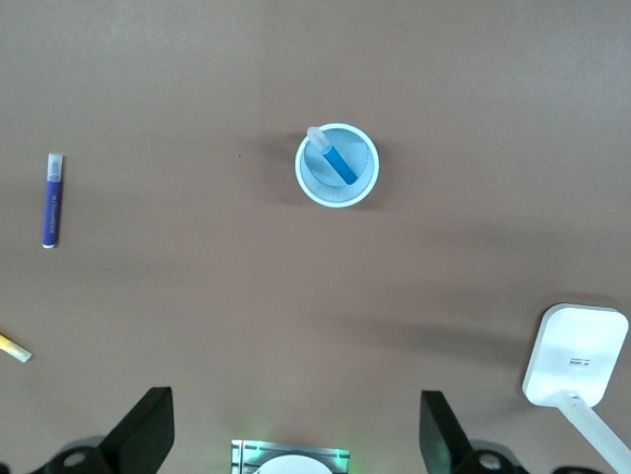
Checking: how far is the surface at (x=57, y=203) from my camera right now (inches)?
22.5 inches
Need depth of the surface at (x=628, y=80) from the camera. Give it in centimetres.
50.1 centimetres
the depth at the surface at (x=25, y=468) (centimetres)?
71.9 centimetres
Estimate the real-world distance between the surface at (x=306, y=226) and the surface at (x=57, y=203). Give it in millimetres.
337 millimetres
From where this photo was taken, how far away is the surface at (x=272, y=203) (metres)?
0.566 metres
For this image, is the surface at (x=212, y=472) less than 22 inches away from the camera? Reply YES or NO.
NO
